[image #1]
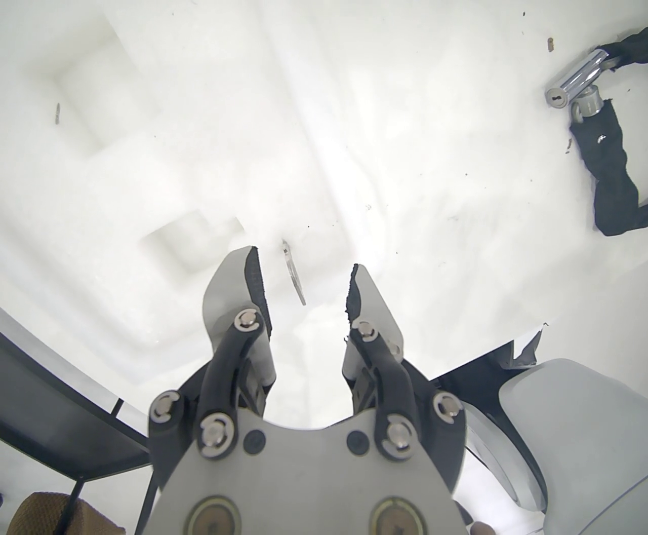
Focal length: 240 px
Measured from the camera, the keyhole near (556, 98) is 16.0 cm away.
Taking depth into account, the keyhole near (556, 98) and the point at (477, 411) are 45.9 cm apart.
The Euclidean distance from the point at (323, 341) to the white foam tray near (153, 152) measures 20.5 cm.
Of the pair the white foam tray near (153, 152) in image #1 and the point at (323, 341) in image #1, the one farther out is the point at (323, 341) in image #1.
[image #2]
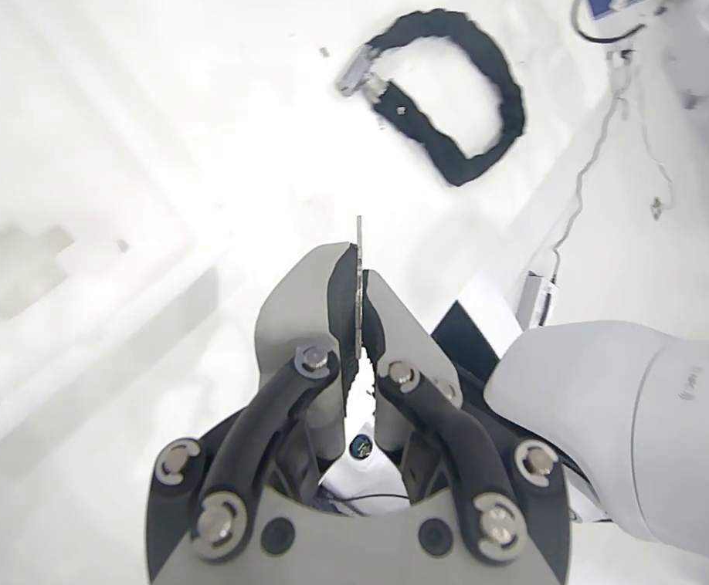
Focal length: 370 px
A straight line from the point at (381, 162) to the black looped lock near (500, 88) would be 21.1 cm long.
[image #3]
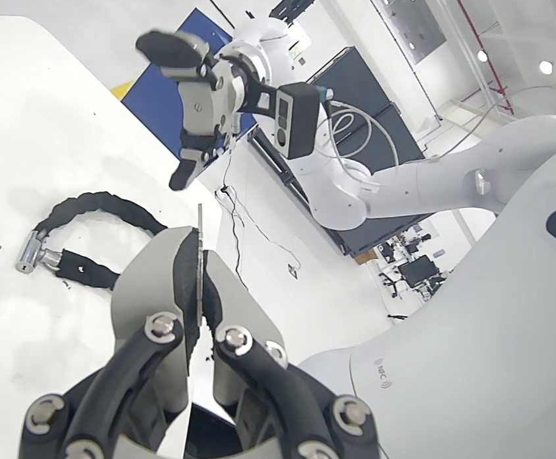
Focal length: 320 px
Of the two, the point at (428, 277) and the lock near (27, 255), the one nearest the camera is the lock near (27, 255).
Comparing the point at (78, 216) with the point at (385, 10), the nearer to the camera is the point at (78, 216).
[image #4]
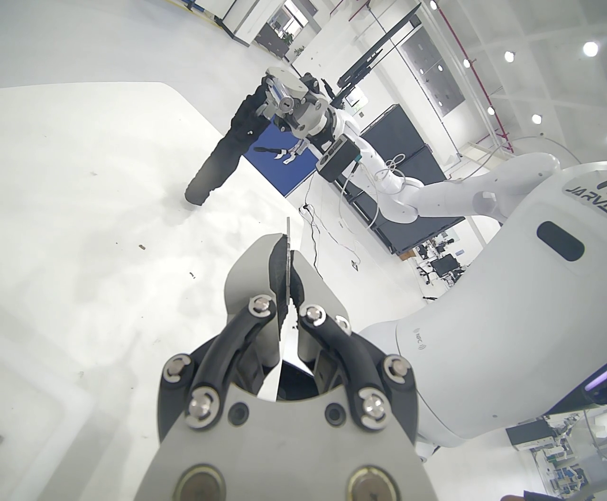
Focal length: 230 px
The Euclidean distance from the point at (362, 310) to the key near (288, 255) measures 242.8 cm.
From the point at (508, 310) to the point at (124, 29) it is 310.8 cm.
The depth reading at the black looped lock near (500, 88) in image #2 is 43.8 cm.
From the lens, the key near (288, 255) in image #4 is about 12.7 cm away.
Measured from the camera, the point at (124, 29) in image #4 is 179.8 cm away.
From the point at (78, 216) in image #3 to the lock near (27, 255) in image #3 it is 11.7 cm.
